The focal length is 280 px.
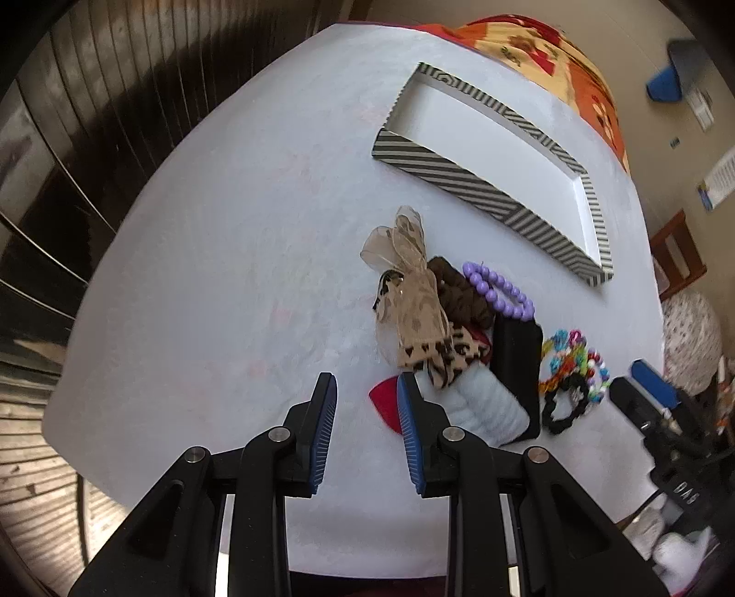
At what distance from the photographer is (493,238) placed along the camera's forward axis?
0.824ft

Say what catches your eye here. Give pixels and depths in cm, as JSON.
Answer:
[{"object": "white tablecloth", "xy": [220, 256], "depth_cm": 17.8}]

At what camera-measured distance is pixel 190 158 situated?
19.0 cm

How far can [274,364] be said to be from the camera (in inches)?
6.68

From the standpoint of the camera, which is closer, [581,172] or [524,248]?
[524,248]

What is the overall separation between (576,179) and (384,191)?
15.25 inches

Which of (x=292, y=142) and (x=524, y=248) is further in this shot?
(x=524, y=248)

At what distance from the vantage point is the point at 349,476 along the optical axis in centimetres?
16.1

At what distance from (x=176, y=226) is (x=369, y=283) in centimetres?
15.6

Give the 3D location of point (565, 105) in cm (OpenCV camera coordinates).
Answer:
(39.3, -40.2, 34.4)

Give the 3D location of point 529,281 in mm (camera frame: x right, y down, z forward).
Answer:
(163, -27, 250)

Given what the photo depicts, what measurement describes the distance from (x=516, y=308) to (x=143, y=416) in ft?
0.93

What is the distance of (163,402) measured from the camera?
0.14 m

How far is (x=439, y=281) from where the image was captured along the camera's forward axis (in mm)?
188

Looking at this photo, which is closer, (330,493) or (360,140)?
(330,493)

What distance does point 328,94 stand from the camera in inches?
10.08

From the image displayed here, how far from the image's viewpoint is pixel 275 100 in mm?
233

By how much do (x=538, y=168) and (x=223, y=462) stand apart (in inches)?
18.55
